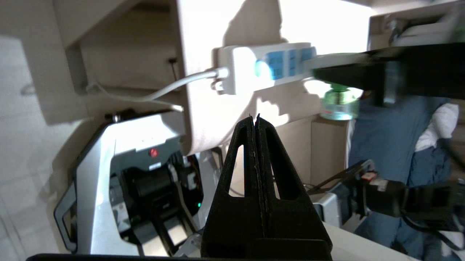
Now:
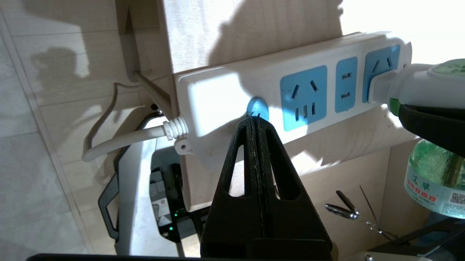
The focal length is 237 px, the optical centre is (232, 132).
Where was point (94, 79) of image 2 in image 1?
[37, 94]
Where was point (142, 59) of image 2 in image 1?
[89, 73]
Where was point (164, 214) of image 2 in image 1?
[122, 219]
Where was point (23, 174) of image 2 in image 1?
out of view
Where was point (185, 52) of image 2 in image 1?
[189, 56]
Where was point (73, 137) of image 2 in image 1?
[13, 154]
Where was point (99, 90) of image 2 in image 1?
[43, 103]
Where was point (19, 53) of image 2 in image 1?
out of view
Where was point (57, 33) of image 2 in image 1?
out of view
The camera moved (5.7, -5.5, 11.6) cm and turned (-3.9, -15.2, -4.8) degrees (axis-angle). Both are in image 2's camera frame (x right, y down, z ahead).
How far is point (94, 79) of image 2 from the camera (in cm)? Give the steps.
Same point in image 1: (37, 94)
Lens distortion: small
With the camera's turn undone = (37, 94) rotated by (3.9, 15.2, 4.8) degrees = (127, 73)
Disparity in x = 127 - 94 = 33 px
Pixels from centre = 127 - 232 = -105 px
Depth = (focal length * move right - pixels from centre * move ahead) / disparity = (237 * 5.7 - (-105) * 11.6) / 33 = (1350.9 - (-1218)) / 33 = 2568.9 / 33 = 77.8 cm
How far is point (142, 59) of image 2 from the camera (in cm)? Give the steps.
Same point in image 1: (89, 73)
Lens distortion: small
With the camera's turn undone = (89, 73) rotated by (3.9, 15.2, 4.8) degrees = (168, 55)
Disparity in x = 168 - 142 = 26 px
Pixels from centre = 168 - 232 = -64 px
Depth = (focal length * move right - pixels from centre * move ahead) / disparity = (237 * 5.7 - (-64) * 11.6) / 26 = (1350.9 - (-742.4)) / 26 = 2093.3 / 26 = 80.5 cm
